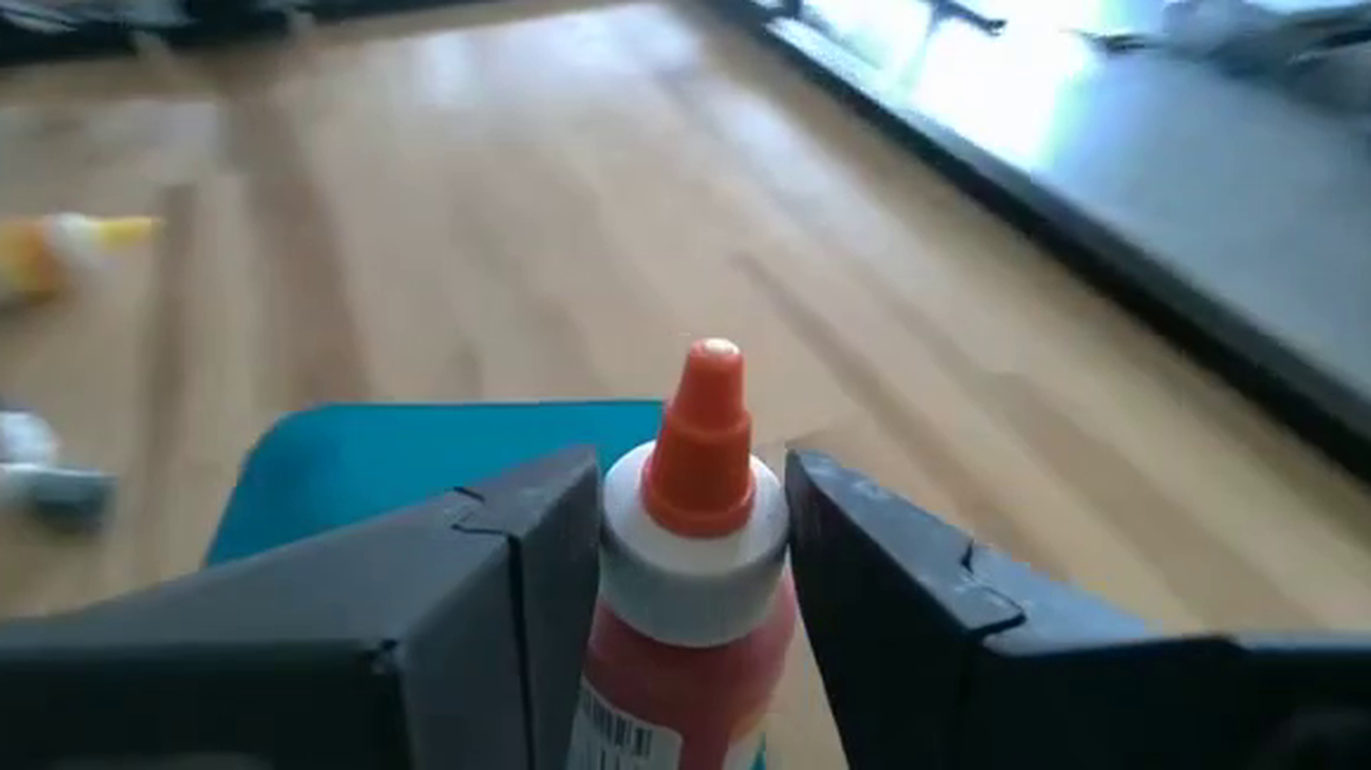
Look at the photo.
### Give me the longest visible dimension of the orange-red pointed cap. Tell me briefly.
The maximum extent of the orange-red pointed cap is roughly 2.5 cm.

### How wide does the orange-red pointed cap measure? Tell me briefly.
The orange-red pointed cap measures 1.2 cm across.

### Report the point-to-point distance between the orange-red pointed cap at (696, 483) and the red bottle at (696, 612). Tell me briefly.
From the orange-red pointed cap at (696, 483) to the red bottle at (696, 612) it is 1.7 cm.

